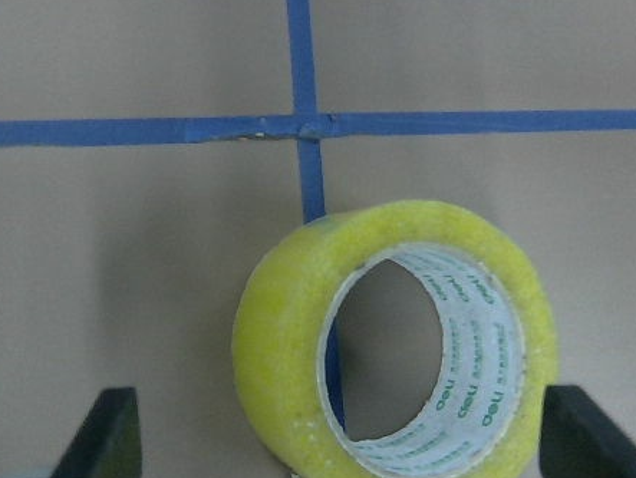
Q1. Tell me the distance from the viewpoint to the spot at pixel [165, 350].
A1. 24.6 centimeters.

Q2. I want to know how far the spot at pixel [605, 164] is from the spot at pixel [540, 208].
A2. 4.5 centimeters.

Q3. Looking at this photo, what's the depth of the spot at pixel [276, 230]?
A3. 26.5 centimeters.

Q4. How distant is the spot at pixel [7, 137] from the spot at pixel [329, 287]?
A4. 12.3 centimeters.

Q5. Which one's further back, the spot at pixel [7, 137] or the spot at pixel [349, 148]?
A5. The spot at pixel [349, 148].

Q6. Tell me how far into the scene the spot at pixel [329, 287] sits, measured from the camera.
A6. 21.9 centimeters.

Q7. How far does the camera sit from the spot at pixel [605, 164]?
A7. 32.9 centimeters.

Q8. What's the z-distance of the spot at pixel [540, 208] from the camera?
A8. 31.3 centimeters.

